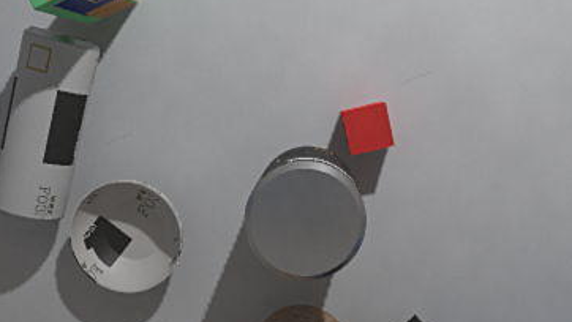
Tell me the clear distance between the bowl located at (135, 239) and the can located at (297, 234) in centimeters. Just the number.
5.8

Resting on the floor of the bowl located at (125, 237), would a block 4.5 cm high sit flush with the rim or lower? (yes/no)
No

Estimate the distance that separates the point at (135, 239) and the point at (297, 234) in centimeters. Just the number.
17.1

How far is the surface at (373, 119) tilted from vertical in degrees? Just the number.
90

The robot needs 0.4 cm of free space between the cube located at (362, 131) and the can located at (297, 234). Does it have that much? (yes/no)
Yes

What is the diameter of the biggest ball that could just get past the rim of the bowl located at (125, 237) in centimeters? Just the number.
8.3

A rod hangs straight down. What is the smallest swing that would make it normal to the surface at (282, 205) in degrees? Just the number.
0

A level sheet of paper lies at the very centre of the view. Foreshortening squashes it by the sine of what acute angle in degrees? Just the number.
83

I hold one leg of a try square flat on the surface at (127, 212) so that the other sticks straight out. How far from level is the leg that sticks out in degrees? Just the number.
90

